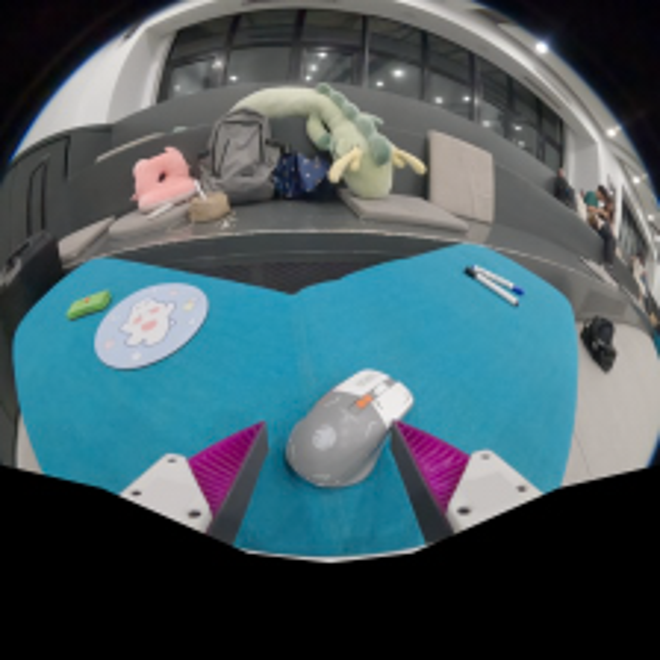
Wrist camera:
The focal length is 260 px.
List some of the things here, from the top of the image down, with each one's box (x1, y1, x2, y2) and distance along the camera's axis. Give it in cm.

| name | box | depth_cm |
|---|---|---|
| green dragon plush toy | [233, 82, 427, 197] | 76.7 |
| gray backpack | [200, 109, 280, 203] | 80.1 |
| beige cushion | [427, 133, 495, 224] | 105.5 |
| pink plush pillow | [133, 147, 194, 212] | 80.9 |
| dark blue bag | [274, 153, 330, 200] | 90.7 |
| beige cushion | [339, 189, 468, 233] | 85.7 |
| beige pouch | [189, 192, 230, 221] | 71.9 |
| round blue mouse pad | [94, 283, 209, 368] | 29.1 |
| gray computer mouse | [286, 368, 412, 486] | 14.9 |

